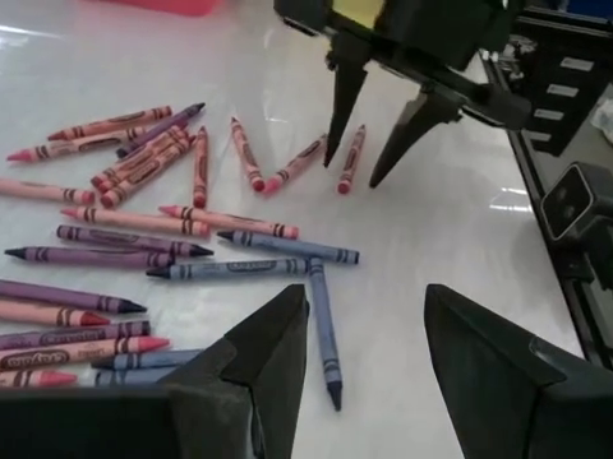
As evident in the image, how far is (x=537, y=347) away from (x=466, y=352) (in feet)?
0.045

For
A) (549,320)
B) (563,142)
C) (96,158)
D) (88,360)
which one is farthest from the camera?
(563,142)

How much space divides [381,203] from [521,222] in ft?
0.384

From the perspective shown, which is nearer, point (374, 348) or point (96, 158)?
point (374, 348)

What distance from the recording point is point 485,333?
0.074 meters

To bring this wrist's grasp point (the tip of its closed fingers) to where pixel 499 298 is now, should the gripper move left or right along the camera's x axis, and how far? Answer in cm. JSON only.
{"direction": "right", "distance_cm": 11.3}

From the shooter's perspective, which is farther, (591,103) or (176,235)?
(591,103)

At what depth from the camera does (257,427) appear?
62 mm

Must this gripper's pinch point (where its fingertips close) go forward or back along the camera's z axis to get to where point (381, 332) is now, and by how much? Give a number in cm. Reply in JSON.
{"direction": "forward", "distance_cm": 13.0}

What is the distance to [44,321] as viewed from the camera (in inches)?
8.55

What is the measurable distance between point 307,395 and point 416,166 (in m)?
0.236

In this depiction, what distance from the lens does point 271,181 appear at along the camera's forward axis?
316 mm

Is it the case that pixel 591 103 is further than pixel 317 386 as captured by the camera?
Yes

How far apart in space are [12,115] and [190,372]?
0.366 m

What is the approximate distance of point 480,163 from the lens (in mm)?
383

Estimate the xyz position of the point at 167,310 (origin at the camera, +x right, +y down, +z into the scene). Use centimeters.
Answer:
(-7.6, 4.5, 23.2)

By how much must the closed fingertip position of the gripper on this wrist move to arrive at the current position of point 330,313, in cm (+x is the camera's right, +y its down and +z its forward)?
(-0.2, 2.8, 13.1)

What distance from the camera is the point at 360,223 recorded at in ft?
0.996

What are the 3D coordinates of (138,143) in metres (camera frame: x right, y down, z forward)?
(-0.131, -0.067, 0.330)

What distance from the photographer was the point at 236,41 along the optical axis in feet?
1.675

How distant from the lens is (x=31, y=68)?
0.392 meters

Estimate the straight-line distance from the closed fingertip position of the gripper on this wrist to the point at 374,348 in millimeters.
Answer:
132

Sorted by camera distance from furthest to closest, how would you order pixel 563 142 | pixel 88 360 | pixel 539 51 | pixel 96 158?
pixel 563 142, pixel 539 51, pixel 96 158, pixel 88 360

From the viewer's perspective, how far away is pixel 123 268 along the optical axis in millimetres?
249

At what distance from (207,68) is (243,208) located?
0.736 ft

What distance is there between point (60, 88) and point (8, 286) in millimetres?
224

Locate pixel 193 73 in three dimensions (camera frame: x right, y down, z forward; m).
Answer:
(-0.116, -0.161, 0.434)
